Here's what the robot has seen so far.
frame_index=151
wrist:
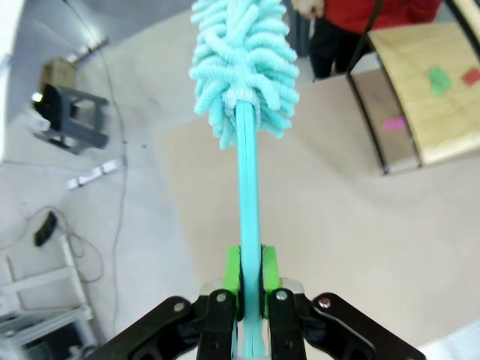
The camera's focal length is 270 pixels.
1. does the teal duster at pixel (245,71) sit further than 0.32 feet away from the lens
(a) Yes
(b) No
a
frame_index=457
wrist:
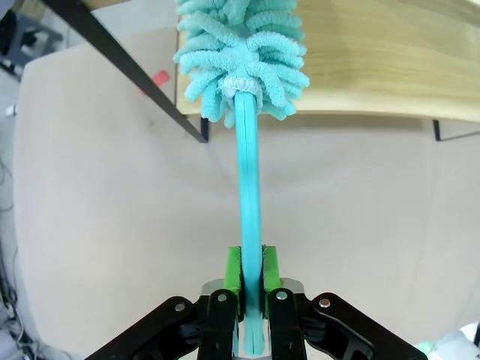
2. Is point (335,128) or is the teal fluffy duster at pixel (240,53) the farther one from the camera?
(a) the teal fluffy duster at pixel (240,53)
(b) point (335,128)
b
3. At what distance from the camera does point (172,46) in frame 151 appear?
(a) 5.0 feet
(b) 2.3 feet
a
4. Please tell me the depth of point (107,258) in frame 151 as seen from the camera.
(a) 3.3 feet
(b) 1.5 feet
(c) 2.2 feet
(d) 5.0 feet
d
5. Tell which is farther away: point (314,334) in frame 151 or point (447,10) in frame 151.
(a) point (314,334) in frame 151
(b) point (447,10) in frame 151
b
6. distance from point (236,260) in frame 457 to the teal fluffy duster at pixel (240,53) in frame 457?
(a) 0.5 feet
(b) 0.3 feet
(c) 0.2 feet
b
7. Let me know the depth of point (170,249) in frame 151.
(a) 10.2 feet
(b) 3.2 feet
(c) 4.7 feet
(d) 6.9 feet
c
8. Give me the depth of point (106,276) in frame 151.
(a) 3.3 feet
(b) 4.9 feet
b
